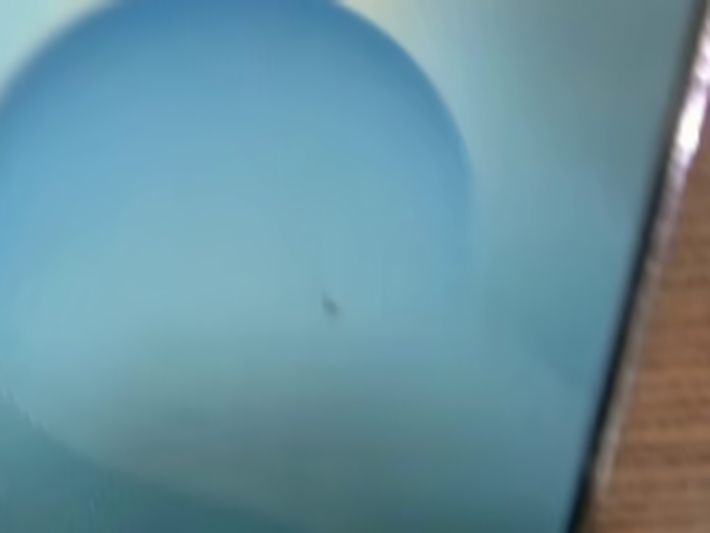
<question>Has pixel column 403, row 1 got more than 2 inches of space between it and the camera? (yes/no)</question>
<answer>yes</answer>
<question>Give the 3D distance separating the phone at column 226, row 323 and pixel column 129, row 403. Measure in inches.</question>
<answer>0.4 inches</answer>
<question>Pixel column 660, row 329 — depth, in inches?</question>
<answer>3.8 inches</answer>
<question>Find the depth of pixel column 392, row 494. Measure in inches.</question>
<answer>3.5 inches</answer>
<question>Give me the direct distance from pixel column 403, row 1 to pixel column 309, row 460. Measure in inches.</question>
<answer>1.6 inches</answer>
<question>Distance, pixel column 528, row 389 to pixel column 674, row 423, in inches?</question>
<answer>0.7 inches</answer>
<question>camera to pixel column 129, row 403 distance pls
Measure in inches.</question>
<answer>3.1 inches</answer>
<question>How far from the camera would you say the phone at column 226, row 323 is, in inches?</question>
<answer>3.1 inches</answer>
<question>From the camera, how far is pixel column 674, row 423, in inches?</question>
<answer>3.9 inches</answer>
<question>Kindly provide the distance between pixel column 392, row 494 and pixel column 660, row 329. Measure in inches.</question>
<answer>1.2 inches</answer>
